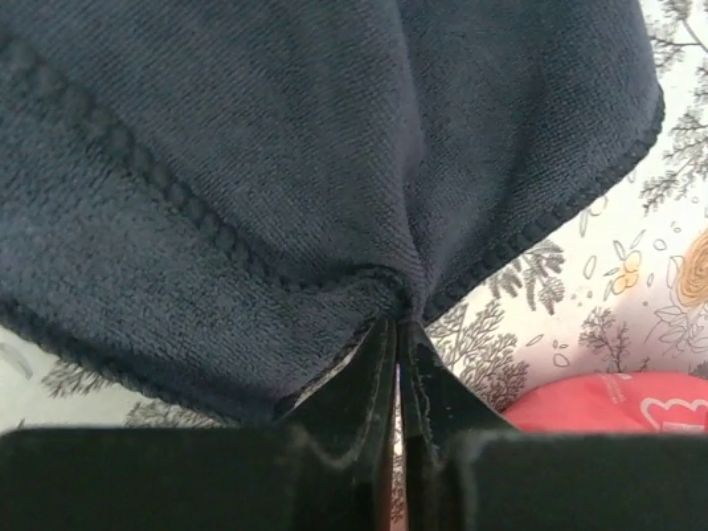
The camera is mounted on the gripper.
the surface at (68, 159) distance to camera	11.3cm.
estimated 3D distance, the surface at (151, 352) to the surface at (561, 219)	10.8cm.
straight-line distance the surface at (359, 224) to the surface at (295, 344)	3.4cm.
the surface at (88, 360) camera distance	12.7cm.
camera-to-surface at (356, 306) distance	14.5cm.
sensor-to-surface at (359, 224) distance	13.8cm.
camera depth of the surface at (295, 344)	14.5cm.
